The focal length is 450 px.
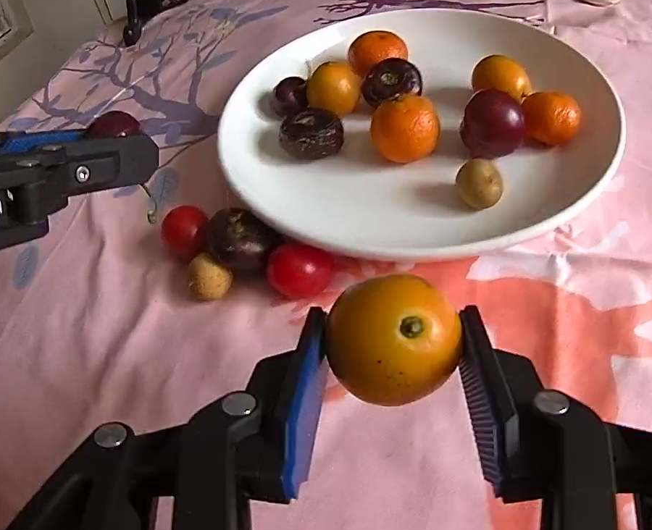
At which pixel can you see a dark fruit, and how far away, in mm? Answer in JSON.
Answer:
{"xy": [241, 238], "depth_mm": 220}

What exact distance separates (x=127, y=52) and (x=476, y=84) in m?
0.470

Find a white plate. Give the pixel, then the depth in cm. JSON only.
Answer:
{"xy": [590, 184], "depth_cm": 18.8}

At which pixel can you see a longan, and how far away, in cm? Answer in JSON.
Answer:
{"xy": [209, 277], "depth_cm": 22.3}

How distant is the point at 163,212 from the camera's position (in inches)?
11.31

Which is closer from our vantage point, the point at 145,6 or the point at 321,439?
the point at 321,439

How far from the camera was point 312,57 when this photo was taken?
0.327 metres

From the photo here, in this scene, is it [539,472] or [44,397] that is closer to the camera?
[539,472]

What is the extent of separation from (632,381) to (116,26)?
0.752 m

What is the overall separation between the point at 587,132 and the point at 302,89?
0.622 feet

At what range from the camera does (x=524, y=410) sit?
0.256 ft

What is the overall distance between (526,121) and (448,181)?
0.198ft

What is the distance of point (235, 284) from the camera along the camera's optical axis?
23.9cm

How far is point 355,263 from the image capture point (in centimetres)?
23.1

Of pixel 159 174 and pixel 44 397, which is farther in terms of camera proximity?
pixel 159 174

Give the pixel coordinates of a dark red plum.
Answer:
[111,124]

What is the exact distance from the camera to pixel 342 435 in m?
0.182

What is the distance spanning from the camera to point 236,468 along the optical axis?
0.072 metres

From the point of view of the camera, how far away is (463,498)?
154 millimetres

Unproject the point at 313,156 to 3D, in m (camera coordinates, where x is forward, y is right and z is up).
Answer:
(0.265, -0.008, 0.065)

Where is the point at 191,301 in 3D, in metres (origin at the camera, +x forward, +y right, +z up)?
(0.239, -0.075, -0.021)
